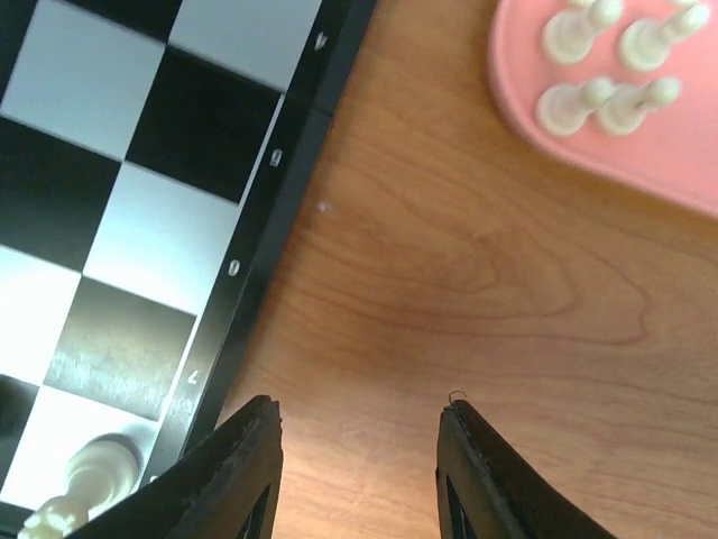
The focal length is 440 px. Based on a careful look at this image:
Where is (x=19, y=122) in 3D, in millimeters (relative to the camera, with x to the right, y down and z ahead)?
(-86, -37, 110)

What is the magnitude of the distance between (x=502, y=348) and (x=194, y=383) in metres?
0.096

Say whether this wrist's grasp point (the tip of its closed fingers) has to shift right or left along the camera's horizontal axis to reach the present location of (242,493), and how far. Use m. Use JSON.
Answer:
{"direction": "left", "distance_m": 0.019}

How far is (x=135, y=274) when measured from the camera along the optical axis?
4.56 inches

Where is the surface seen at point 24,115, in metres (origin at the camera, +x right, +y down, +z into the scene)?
(-0.085, -0.039, 0.110)

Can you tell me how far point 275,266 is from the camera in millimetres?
122

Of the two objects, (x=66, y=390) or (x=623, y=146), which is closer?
(x=66, y=390)

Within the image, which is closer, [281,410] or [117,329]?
[117,329]

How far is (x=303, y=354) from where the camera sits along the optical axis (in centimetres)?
13.8

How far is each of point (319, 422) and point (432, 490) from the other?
0.148 ft

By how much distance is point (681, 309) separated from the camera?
151 millimetres

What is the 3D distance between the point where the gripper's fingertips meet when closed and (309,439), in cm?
5.2

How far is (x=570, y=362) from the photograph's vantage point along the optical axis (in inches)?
5.82

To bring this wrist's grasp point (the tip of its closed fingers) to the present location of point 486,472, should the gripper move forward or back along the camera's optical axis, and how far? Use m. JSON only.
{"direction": "back", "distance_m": 0.034}

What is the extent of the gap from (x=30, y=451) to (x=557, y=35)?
7.54 inches

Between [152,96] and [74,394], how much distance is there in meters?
0.082

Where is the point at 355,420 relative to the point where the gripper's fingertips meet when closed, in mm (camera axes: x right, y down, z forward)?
(-3, 15, 46)

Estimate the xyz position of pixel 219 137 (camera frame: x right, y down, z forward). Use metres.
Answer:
(-0.037, -0.035, 0.116)

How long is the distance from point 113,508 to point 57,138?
0.099m

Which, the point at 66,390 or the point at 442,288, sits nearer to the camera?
the point at 66,390

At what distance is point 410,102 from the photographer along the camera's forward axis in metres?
0.137

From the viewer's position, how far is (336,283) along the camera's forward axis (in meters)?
0.138

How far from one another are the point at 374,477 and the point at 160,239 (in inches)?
3.91

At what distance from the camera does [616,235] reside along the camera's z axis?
0.482 ft

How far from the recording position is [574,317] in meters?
0.147
